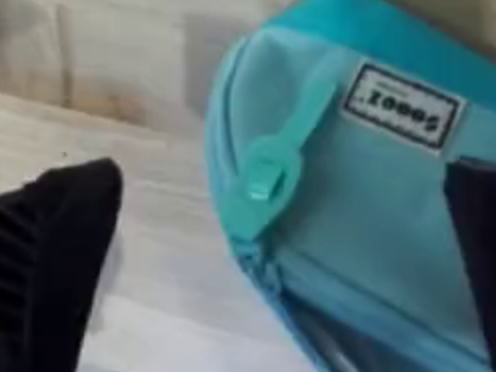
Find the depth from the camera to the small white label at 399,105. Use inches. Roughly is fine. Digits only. 8
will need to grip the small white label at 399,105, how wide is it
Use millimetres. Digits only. 17
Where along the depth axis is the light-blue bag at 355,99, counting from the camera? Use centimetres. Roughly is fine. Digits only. 21
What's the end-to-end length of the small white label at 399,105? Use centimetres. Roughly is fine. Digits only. 3
